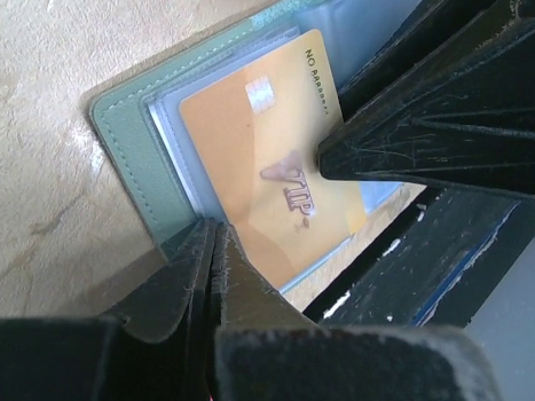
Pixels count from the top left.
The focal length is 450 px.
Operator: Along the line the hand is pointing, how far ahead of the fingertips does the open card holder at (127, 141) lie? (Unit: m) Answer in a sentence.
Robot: The approach-axis offset between the TCP and the open card holder at (127, 141) is 0.008 m.
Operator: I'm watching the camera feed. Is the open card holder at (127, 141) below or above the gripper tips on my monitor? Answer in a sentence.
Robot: In the image, the open card holder at (127, 141) is above the gripper tips.
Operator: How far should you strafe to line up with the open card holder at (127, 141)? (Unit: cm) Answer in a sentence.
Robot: To be in line with the open card holder at (127, 141), the fingertips should slide 2.4 cm left.
